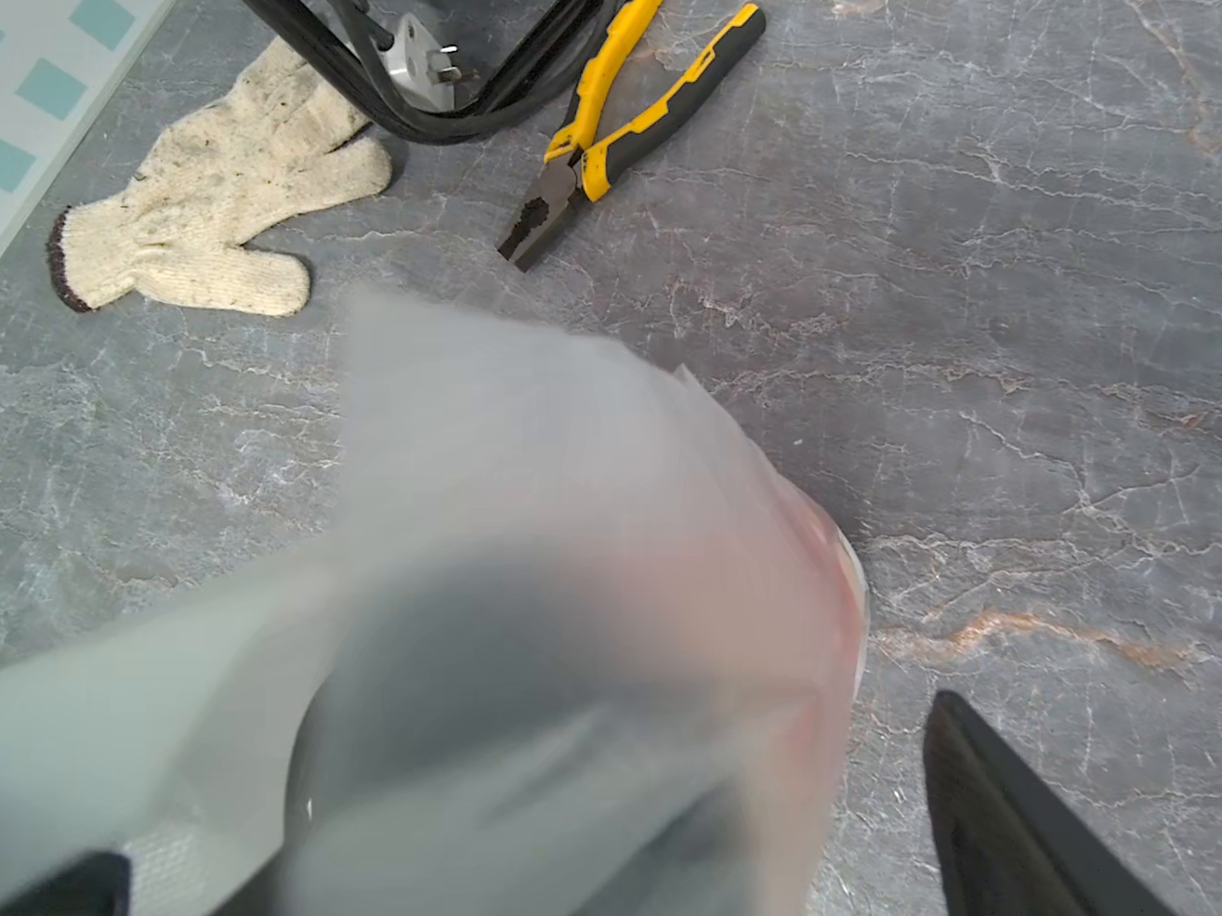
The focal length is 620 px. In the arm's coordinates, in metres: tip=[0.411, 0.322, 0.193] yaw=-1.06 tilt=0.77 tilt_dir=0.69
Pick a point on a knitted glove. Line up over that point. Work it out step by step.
Knitted glove: pixel (243, 168)
Going straight down, the gripper lands at: (769, 649)
Offset right in the picture ≈ -0.298 m
Offset up in the picture ≈ 0.238 m
Picture right, in the arm's axes = (cos(yaw), sin(yaw)) = (cos(-1.06), sin(-1.06)) = (0.489, -0.872)
Picture up, in the arm's axes = (-sin(yaw), cos(yaw)) = (0.872, 0.489)
Move = offset right · picture right + offset up · picture up = -0.298 · (0.489, -0.872) + 0.238 · (0.872, 0.489) = (0.062, 0.376) m
New position = tip + move = (0.411, 0.322) + (0.062, 0.376) = (0.473, 0.698) m
Length of the move = √(0.062² + 0.376²) = 0.381 m
Already lined up (within 0.02 m)? 0.381 ≥ 0.02, so no
